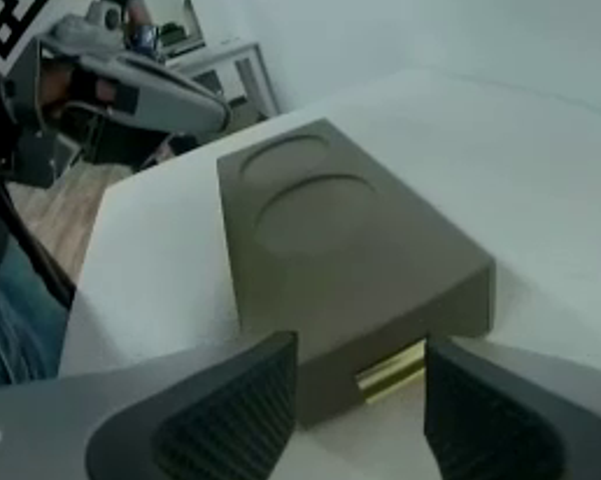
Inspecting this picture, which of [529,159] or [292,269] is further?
[529,159]

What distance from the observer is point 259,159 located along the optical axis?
0.306 meters

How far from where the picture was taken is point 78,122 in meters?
0.238

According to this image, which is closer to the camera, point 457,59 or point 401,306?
point 401,306

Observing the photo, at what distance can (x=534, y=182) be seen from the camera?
0.879 feet

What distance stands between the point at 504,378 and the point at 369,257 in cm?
10.5

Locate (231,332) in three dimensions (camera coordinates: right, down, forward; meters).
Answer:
(-0.051, 0.068, 0.264)

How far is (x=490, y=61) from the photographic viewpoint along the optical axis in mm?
429

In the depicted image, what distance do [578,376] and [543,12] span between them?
0.448 meters

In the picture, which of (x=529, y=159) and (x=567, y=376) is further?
(x=529, y=159)

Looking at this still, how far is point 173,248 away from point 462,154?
319 millimetres

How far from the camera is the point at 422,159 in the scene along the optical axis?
1.158 feet

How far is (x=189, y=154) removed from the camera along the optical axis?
556mm

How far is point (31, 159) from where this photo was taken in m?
0.221

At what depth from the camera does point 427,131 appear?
15.62 inches

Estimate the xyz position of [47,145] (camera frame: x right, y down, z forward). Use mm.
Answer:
(-178, -57, 218)

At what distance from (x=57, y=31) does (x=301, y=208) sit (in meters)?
0.199
